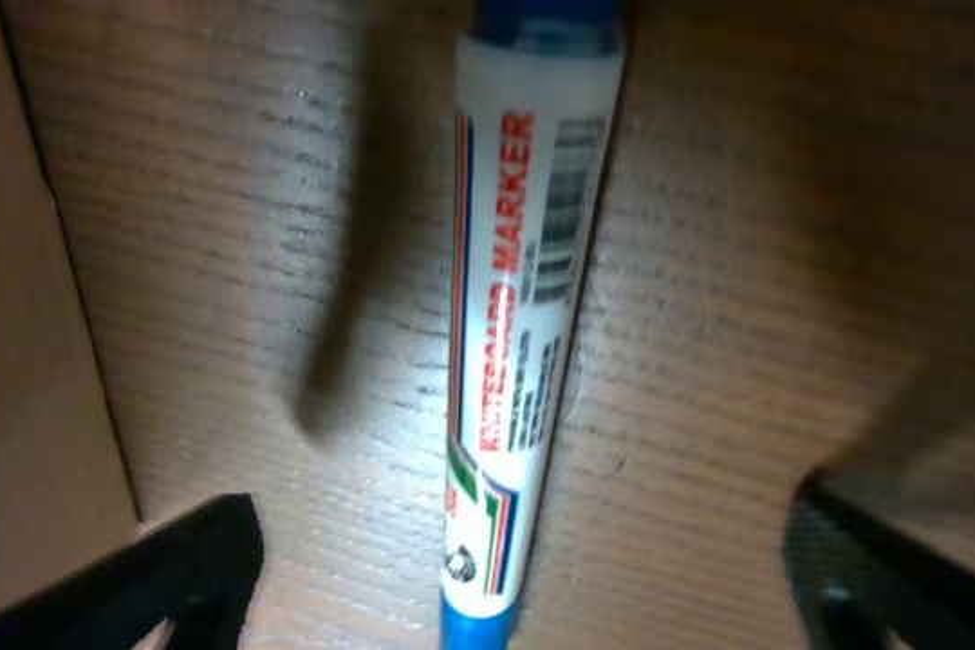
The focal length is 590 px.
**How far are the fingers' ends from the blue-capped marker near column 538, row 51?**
Close to 0.073 meters.

